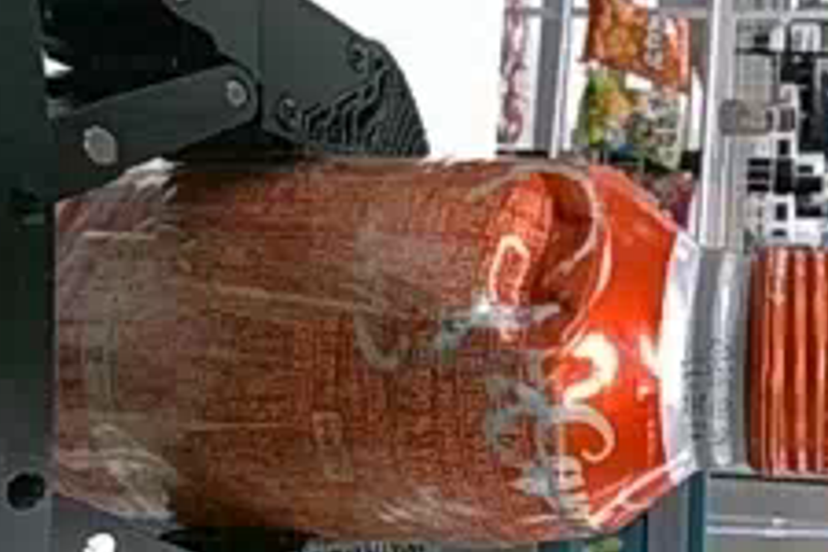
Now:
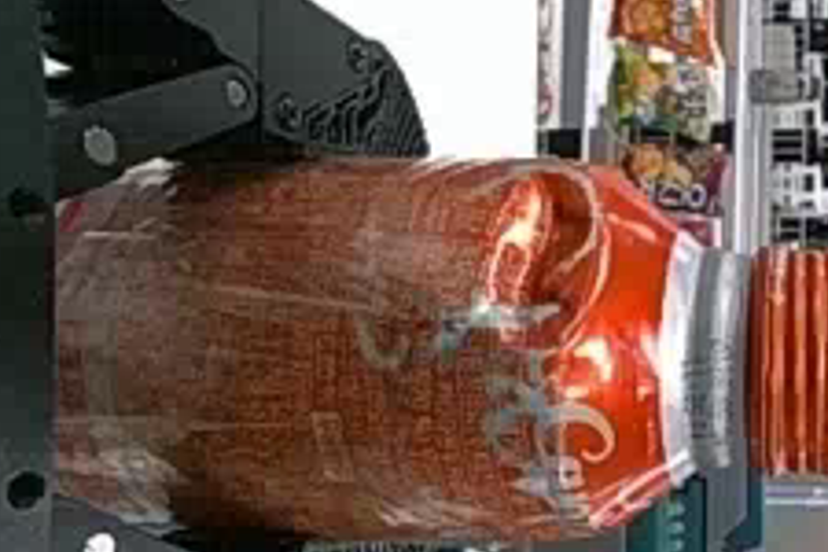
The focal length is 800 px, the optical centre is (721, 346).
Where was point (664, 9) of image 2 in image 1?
[637, 35]
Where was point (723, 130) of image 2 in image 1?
[692, 159]
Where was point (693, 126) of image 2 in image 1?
[662, 154]
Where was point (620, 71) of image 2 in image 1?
[590, 96]
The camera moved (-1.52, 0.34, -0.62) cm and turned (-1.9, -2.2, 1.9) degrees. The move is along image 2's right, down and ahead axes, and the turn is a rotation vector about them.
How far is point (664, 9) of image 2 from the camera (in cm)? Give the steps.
In image 1: (637, 35)
Lens distortion: small
With the camera's turn undone = (637, 35) rotated by (1.9, 2.2, -1.9) degrees = (656, 8)
Parallax in x = 656 − 664 = -8 px, too small to triangulate
Depth by eye ≈ 157.2 cm
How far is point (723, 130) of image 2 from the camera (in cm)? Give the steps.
In image 1: (692, 159)
Lens distortion: small
With the camera's turn undone = (692, 159) rotated by (1.9, 2.2, -1.9) degrees = (716, 132)
Parallax in x = 716 − 723 = -7 px, too small to triangulate
Depth by eye ≈ 166.5 cm
